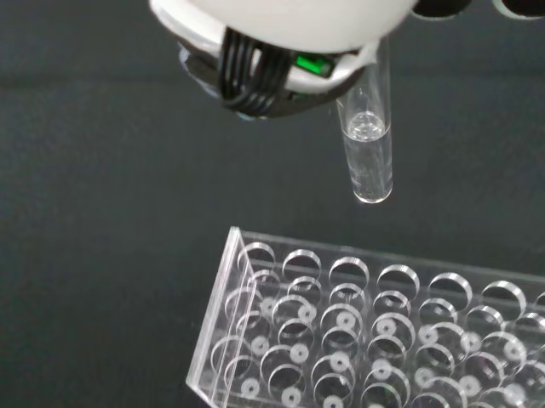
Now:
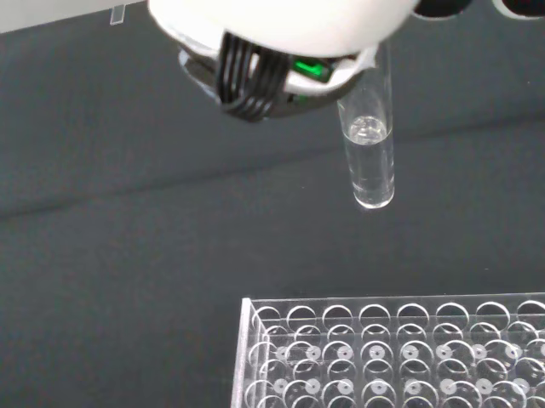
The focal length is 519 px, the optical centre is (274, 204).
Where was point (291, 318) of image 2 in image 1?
[288, 265]
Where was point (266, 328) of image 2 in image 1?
[254, 272]
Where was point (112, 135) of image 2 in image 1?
[109, 15]
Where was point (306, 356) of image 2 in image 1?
[297, 314]
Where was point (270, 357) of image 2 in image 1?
[253, 308]
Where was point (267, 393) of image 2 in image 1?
[241, 351]
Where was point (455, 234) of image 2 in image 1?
[508, 198]
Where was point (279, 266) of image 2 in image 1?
[283, 202]
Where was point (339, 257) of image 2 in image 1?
[358, 204]
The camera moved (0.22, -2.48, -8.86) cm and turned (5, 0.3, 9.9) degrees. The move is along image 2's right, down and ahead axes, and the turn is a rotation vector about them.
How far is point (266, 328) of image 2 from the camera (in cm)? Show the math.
Match in image 1: (254, 272)
Lens distortion: small
With the camera's turn undone = (254, 272) rotated by (-5, -0.3, -9.9) degrees = (267, 321)
Shift in y = 321 − 328 = -7 px, too small to triangulate
Depth ≈ 38.5 cm
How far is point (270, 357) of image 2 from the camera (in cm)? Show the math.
Match in image 1: (253, 308)
Lens distortion: small
With the camera's turn undone = (253, 308) rotated by (-5, -0.3, -9.9) degrees = (272, 358)
Shift in x = 272 − 270 = 2 px, too small to triangulate
Depth ≈ 39.0 cm
